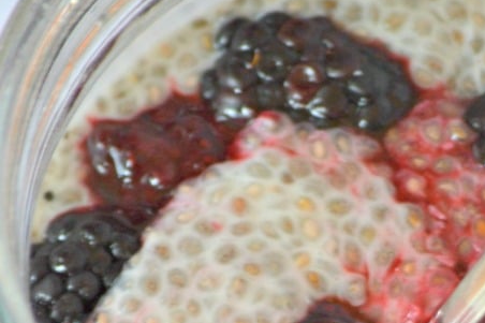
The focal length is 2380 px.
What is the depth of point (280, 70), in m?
0.29
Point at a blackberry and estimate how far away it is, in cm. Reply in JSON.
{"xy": [305, 75], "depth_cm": 28.8}
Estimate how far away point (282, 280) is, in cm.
27.7
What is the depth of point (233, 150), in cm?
28.7
